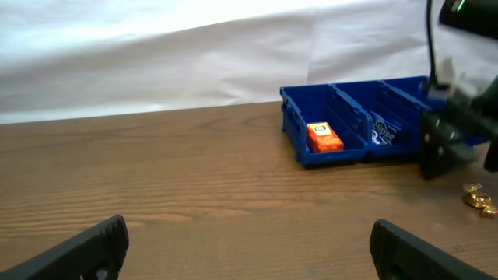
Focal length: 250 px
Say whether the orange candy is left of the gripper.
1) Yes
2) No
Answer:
2
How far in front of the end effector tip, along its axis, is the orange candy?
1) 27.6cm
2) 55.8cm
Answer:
1
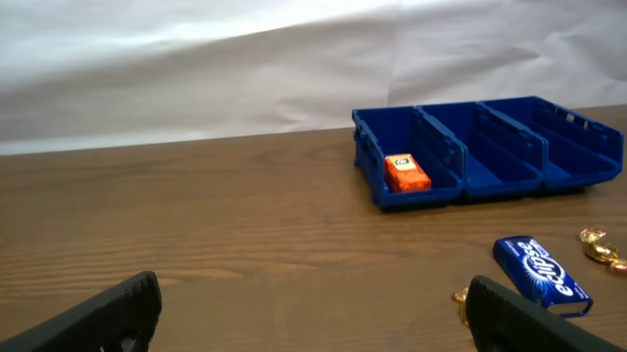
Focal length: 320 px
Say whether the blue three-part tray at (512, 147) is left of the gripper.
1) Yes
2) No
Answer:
2
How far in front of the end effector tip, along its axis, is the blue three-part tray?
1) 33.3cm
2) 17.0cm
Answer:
1
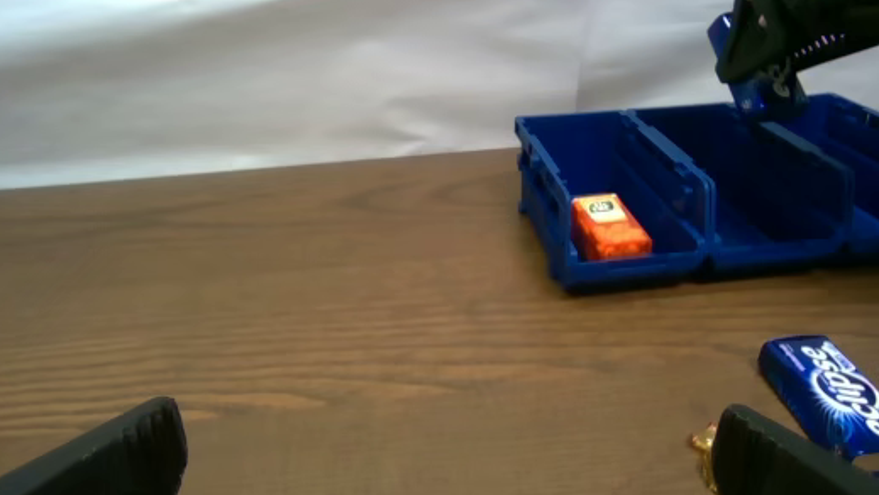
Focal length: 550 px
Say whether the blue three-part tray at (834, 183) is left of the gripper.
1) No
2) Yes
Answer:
1
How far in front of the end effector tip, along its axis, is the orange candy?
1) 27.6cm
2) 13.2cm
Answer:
1
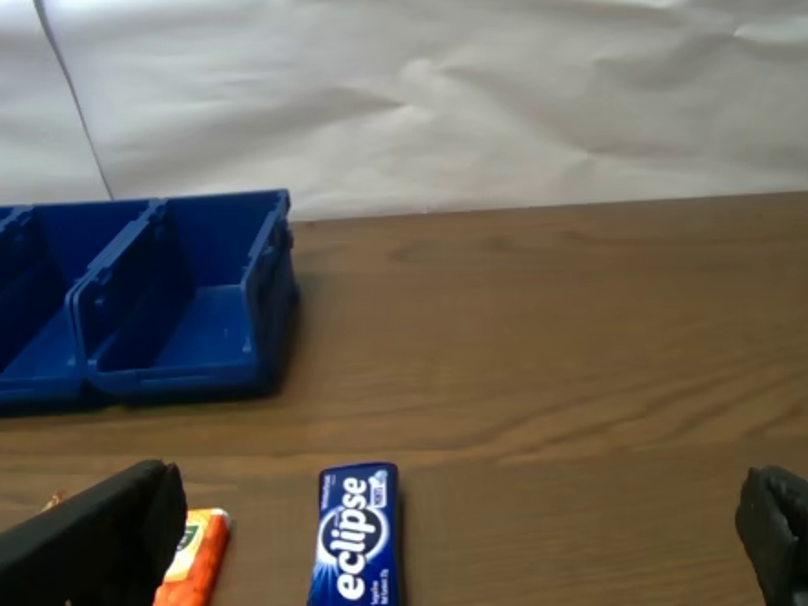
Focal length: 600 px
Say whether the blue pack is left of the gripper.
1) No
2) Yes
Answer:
2
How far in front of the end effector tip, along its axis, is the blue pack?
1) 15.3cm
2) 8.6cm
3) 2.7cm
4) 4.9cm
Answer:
2
